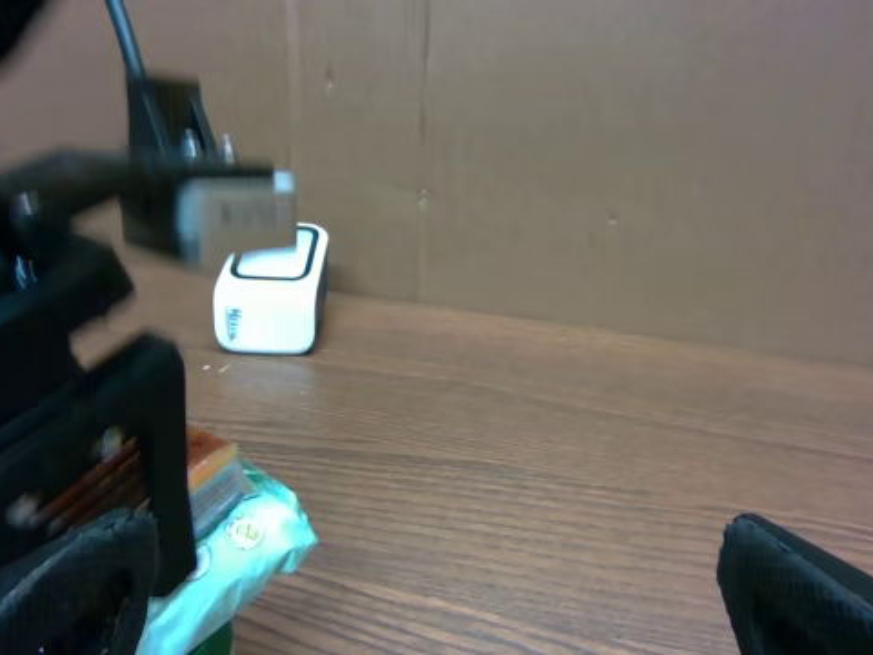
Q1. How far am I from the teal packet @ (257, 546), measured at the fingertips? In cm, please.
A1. About 12.3 cm

